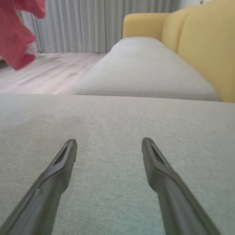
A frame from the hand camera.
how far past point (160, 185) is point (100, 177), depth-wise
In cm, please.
About 11.3 centimetres
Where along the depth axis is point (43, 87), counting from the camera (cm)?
About 162.1 centimetres
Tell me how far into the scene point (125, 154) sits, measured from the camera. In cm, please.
About 22.1 centimetres
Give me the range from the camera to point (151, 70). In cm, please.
About 69.7 centimetres
